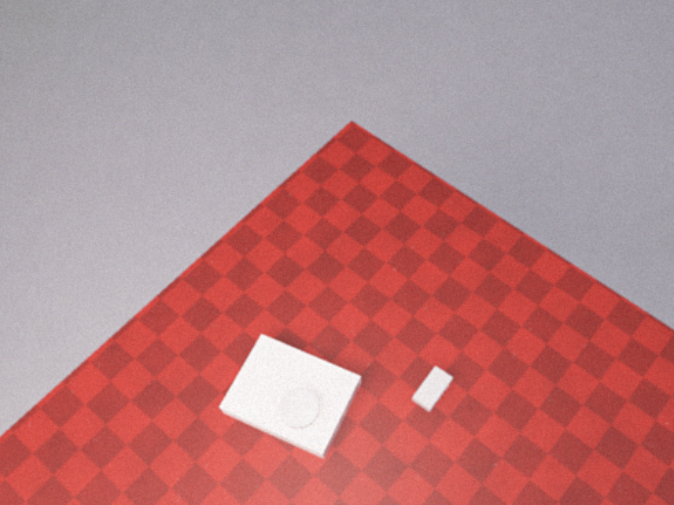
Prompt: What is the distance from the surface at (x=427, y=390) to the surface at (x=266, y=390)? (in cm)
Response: 20.1

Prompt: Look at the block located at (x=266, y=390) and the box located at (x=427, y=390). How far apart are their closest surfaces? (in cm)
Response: 7.0

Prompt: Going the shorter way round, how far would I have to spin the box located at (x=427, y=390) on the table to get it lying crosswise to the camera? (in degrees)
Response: 52

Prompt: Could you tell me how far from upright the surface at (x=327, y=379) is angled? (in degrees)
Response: 90

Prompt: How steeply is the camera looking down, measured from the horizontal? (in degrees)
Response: 59

